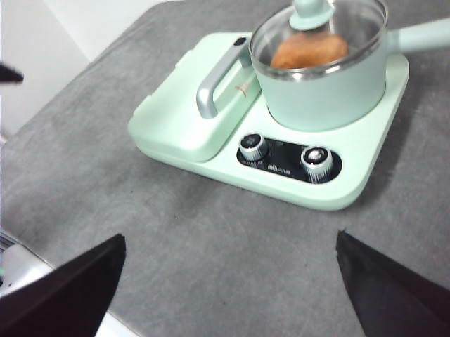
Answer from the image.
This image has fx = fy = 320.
(1) How far across, left or right, is the lid at <318, 29> from the jaws? Report lengths in millimeters.
Solution: Right: 98 millimeters
(2) How far off are the gripper fingertips from the potato at <309, 49>? Report lengths in millimeters.
Solution: 301 millimeters
(3) How far ahead of the fingertips, along the approach axis, is the lid at <318, 29>? Report lengths in millimeters.
Solution: 285 millimeters
